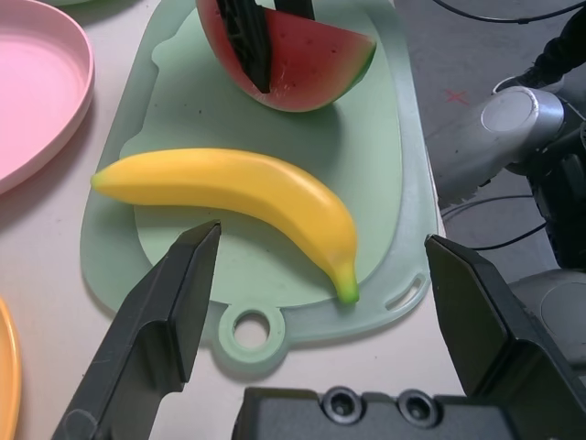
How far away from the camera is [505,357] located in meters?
0.079

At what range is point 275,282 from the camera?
214 millimetres

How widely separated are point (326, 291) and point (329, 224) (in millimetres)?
40

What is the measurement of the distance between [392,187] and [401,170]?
0.052ft

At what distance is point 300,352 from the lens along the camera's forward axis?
0.201 m

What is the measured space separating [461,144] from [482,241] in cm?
70.2

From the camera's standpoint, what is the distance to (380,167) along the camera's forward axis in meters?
0.252

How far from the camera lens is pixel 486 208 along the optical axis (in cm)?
117.7

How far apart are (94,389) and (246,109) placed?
23.8 centimetres

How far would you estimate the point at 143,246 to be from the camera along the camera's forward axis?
224 millimetres

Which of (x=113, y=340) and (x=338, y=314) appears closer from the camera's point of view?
(x=113, y=340)

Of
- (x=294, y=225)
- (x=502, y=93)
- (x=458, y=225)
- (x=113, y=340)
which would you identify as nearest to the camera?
(x=113, y=340)

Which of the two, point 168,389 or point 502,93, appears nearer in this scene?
point 168,389

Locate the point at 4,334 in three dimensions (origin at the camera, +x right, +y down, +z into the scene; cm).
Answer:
(-15.8, 6.1, 19.6)

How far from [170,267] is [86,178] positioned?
195mm

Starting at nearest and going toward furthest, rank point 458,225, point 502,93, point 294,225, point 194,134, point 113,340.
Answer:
point 113,340
point 294,225
point 194,134
point 502,93
point 458,225

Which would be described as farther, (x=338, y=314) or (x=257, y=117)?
(x=257, y=117)

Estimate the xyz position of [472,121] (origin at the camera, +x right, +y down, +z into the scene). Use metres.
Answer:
(0.267, -0.150, 0.533)

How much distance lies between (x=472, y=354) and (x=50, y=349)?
21.4 cm

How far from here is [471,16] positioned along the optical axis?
5.046 feet

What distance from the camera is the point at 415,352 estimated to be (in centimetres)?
20.0

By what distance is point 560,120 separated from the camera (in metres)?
0.471

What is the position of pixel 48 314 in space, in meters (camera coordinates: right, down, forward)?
(-0.142, 0.054, 0.208)
